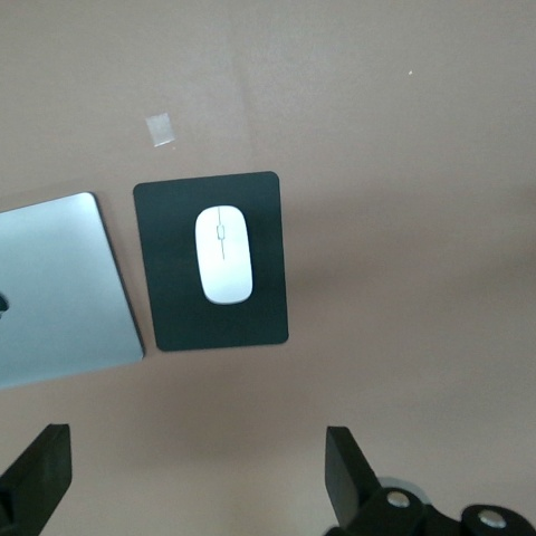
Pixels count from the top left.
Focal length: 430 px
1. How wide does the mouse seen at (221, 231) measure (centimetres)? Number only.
5.8
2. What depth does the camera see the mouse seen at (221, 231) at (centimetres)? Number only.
47.6
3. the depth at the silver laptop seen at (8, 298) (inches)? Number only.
20.3
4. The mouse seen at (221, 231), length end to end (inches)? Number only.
4.6
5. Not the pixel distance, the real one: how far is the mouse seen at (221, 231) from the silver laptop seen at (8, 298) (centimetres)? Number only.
27.0
